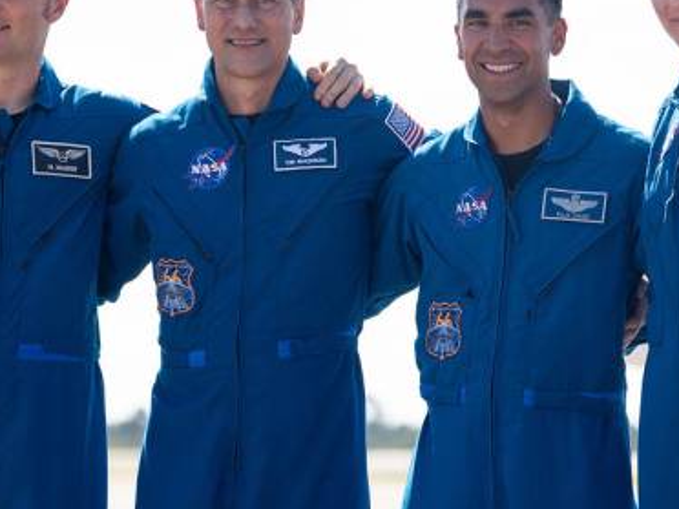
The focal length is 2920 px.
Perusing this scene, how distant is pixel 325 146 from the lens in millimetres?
9513

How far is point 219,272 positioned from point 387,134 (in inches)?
35.8

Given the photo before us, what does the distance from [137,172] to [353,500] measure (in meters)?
1.33

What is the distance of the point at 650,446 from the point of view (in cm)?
773

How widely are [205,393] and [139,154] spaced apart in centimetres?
99

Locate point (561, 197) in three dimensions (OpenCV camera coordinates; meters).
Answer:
(0.66, -0.17, 8.69)

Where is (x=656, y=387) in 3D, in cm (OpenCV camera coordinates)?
(84, 35, 775)

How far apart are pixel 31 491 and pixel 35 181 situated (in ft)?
3.38

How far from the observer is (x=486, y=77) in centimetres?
905

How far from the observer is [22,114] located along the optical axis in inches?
373

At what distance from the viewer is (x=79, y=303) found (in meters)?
9.28

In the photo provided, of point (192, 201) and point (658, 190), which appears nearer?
point (658, 190)

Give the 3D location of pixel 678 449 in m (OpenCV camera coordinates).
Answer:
(0.88, 0.51, 7.58)

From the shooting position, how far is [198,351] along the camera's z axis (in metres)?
9.16

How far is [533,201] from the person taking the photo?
872 cm

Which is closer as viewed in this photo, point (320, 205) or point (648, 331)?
point (648, 331)

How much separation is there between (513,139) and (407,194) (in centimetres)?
42

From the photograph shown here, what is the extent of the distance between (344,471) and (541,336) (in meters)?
1.00

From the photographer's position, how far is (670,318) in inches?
302

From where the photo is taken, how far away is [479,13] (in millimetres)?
9110

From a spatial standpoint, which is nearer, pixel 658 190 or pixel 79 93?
pixel 658 190
